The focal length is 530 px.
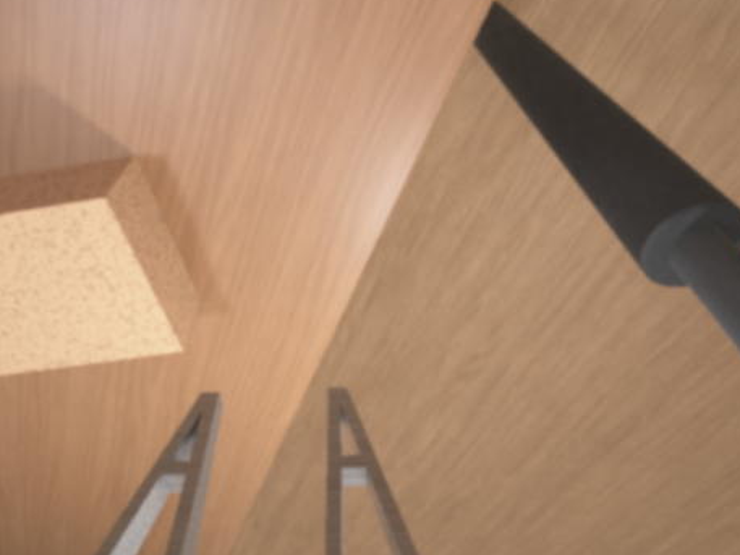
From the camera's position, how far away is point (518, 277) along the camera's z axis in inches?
60.68

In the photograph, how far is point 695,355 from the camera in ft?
5.848

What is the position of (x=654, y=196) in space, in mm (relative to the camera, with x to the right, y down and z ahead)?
(246, -72, 466)

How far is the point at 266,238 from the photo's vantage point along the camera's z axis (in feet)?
1.504

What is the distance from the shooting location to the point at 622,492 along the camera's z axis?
90.76 inches

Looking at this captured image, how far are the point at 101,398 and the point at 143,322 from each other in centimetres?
21.9

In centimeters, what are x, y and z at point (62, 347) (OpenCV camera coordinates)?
(-26.0, 5.8, 43.9)

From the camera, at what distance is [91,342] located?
43.6 cm

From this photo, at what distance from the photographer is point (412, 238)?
1438 mm

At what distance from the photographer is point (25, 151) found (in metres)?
0.396

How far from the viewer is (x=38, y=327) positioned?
0.423 m
